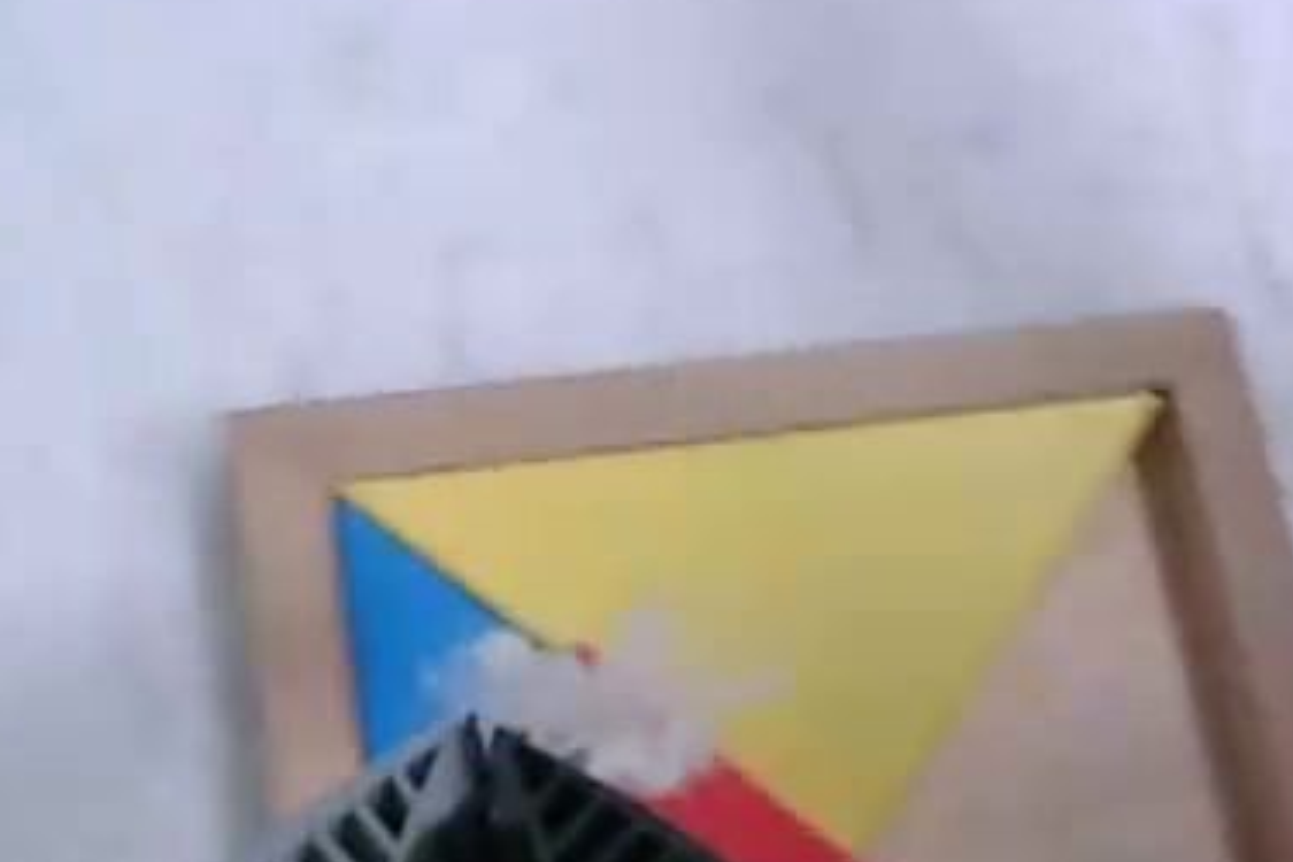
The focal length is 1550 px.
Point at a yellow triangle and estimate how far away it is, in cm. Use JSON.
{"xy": [846, 567], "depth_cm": 17.6}
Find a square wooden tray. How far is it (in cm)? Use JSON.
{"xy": [1146, 846], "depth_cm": 17.7}
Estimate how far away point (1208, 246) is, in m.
0.20
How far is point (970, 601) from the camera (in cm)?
17.7
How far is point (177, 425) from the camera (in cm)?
18.2
